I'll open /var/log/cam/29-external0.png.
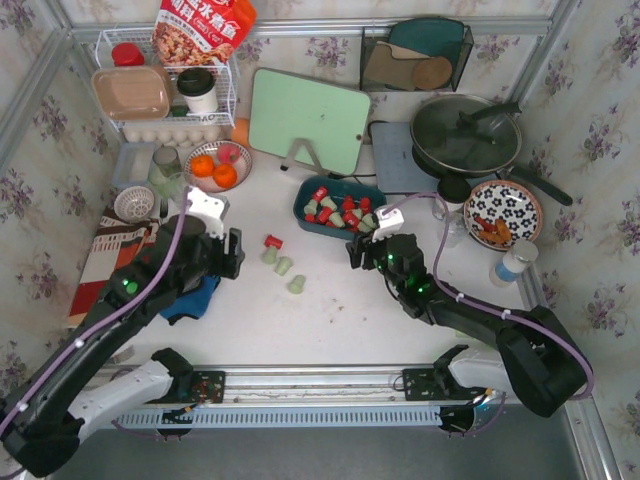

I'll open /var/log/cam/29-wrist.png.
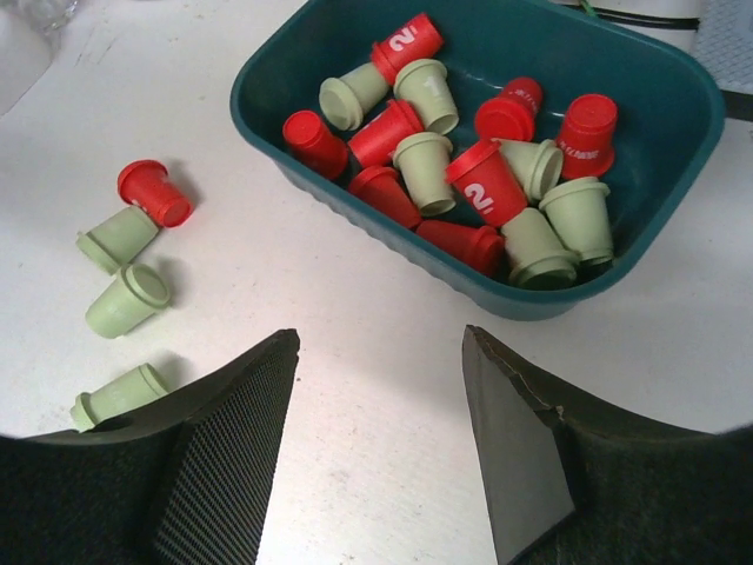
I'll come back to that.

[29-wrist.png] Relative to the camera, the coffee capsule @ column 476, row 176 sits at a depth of 0.24 m.
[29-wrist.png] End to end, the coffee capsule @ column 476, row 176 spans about 0.04 m.
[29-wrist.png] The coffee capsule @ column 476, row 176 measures 0.03 m across.
